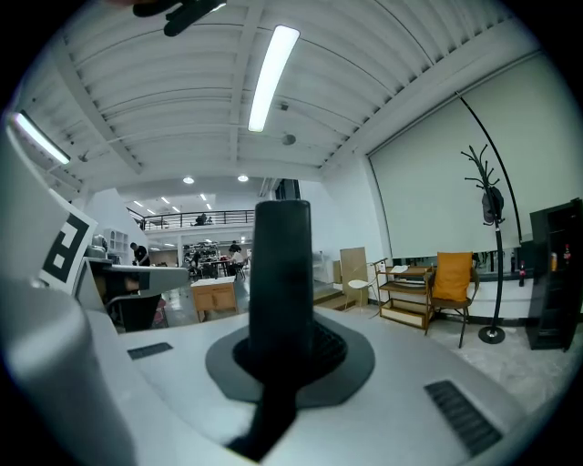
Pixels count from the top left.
The spot at pixel [402, 131] closer than the spot at pixel [362, 121]? Answer yes or no. Answer: Yes.
Tell me the distance between the camera and the spot at pixel [190, 175]. I need it in metres. Leave out the unit. Answer: 2.1
Camera-to-spot at pixel [236, 144] range, in metres? Leave out the unit. Answer: 1.7
Which lies at the greater depth: the spot at pixel [380, 147] or the spot at pixel [222, 163]? Answer: spot at pixel [222, 163]
Need depth of the spot at pixel [269, 177] from the camera. I need it in metres. Leave out the unit. Answer: 2.7
how far apart the spot at pixel [362, 121] and the spot at pixel [236, 144]
I need it in metres. Leave out the unit. Answer: 2.0
